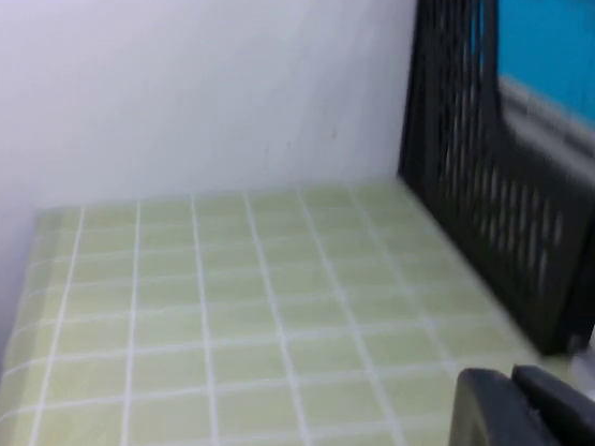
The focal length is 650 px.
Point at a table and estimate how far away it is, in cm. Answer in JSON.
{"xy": [231, 341], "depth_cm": 42.5}
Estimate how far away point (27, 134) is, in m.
0.565
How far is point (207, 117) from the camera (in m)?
0.587
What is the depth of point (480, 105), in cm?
46.6
